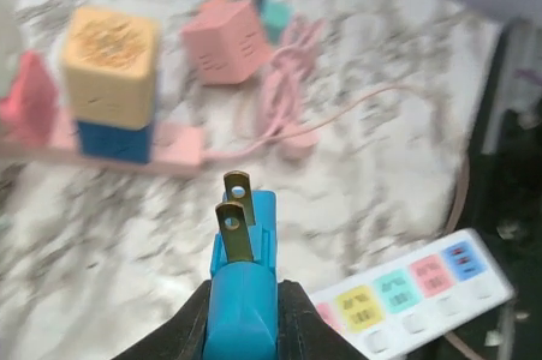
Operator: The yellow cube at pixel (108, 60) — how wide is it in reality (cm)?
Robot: I'd estimate 5.9 centimetres.
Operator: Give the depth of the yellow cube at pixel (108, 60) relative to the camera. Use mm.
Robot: Looks like 301 millimetres.
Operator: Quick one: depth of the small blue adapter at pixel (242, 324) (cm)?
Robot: The depth is 9.8 centimetres.
